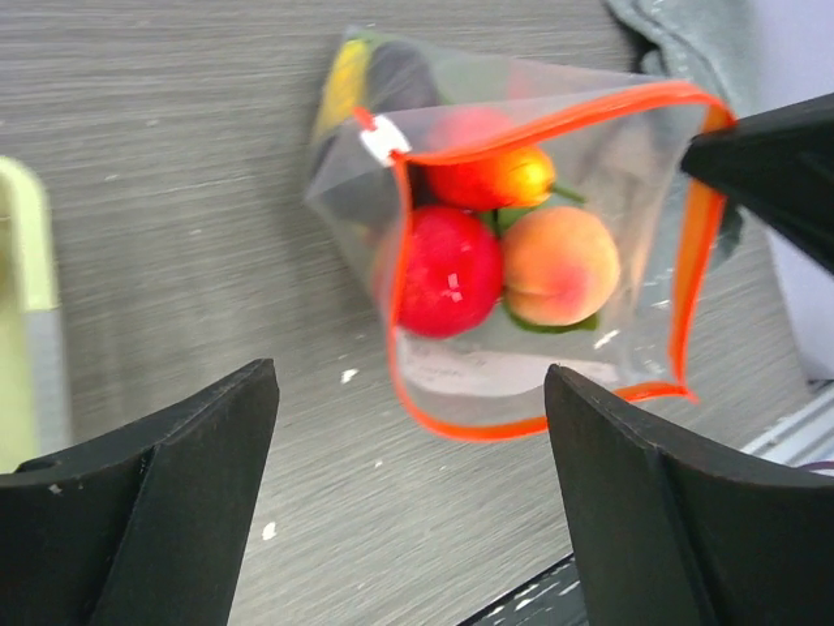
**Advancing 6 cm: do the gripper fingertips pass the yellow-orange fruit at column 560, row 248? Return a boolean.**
false

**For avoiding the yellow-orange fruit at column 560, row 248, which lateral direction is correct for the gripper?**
left

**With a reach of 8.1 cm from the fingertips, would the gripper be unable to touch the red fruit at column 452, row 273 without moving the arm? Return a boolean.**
true

